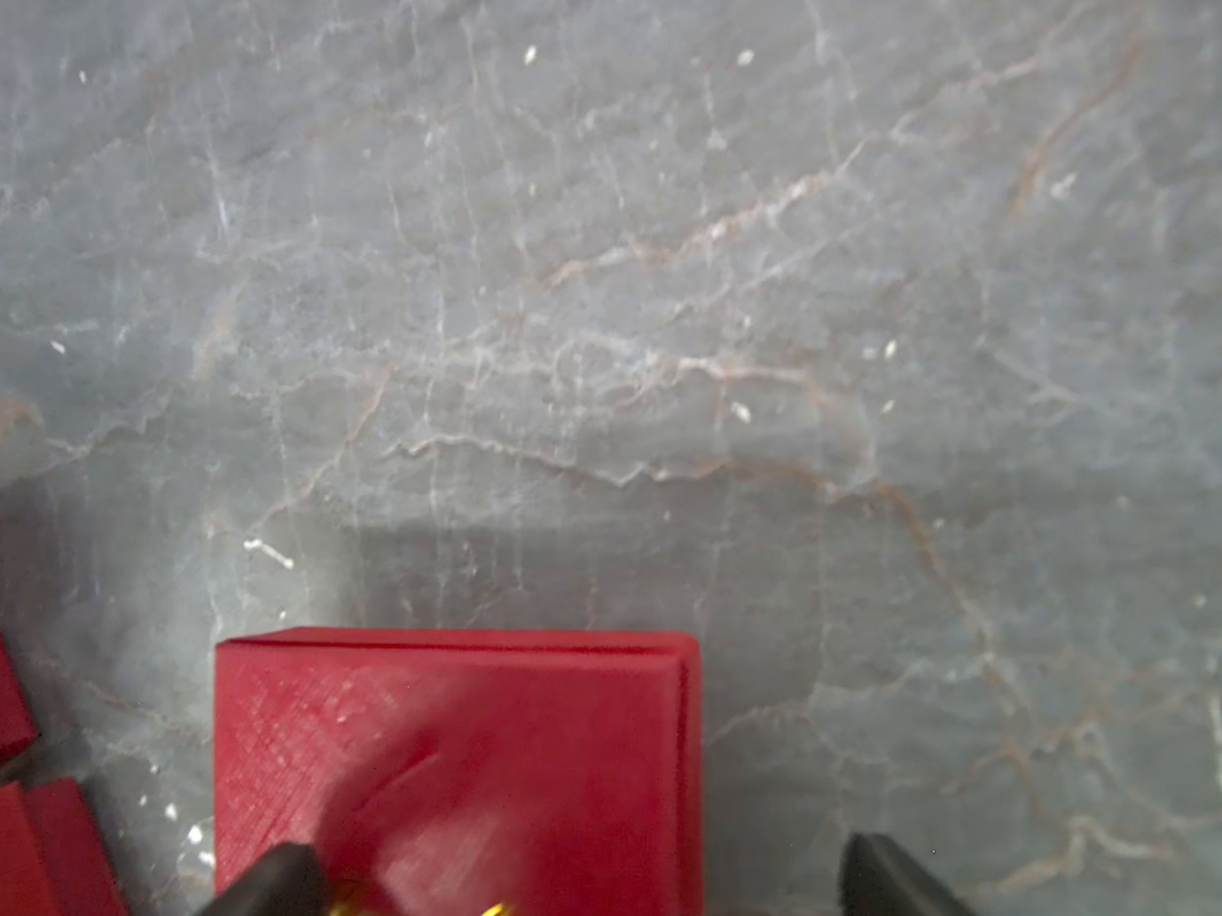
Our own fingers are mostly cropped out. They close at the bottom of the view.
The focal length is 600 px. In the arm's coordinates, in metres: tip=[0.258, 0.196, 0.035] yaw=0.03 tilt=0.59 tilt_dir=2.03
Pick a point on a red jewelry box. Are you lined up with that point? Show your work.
Red jewelry box: pixel (484, 737)
Spot straight below the gripper: (585, 868)
Offset right in the image ≈ -0.013 m
Offset up in the image ≈ 0.021 m
Image right, in the arm's axes = (cos(yaw), sin(yaw)) = (cos(0.03), sin(0.03)) = (1.000, 0.030)
Image up, in the arm's axes = (-sin(yaw), cos(yaw)) = (-0.030, 1.000)
Move = offset right * image right + offset up * image up = -0.013 * (1.000, 0.030) + 0.021 * (-0.030, 1.000) = (-0.014, 0.021) m
Goal = tip + move = (0.258, 0.196) + (-0.014, 0.021) = (0.244, 0.217) m
Length of the move = sqrt((-0.014)^2 + 0.021^2) = 0.025 m
Lined up (within 0.02 m)? 0.025 >= 0.02, so no
